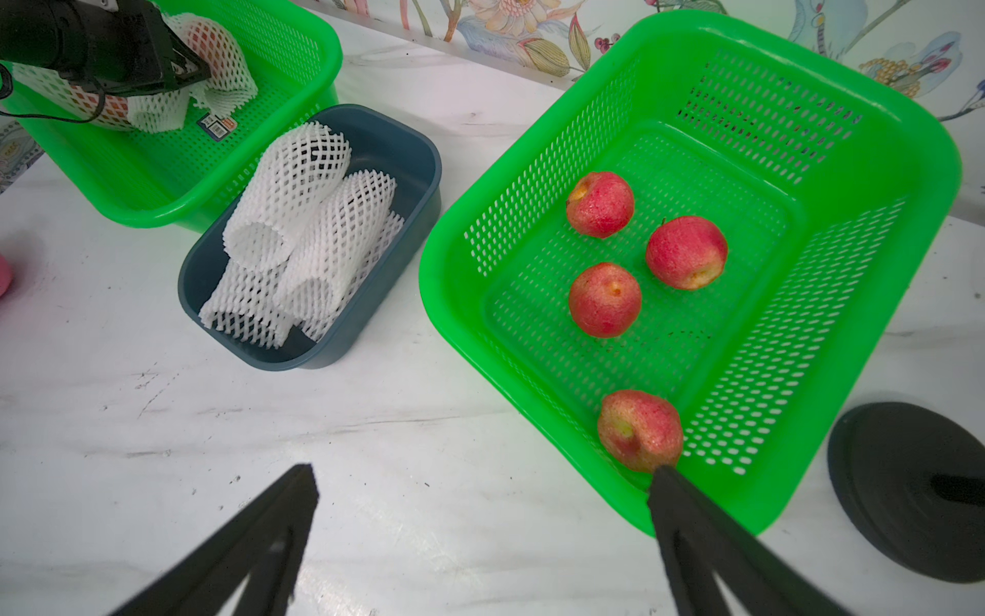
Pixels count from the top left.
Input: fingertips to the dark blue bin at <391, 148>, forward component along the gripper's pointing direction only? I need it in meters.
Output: 0.34
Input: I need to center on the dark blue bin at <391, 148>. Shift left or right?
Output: left
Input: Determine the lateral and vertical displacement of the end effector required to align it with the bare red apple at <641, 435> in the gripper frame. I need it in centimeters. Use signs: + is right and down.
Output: 11, 10
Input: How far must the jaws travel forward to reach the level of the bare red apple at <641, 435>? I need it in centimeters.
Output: 12
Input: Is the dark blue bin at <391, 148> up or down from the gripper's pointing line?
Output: up
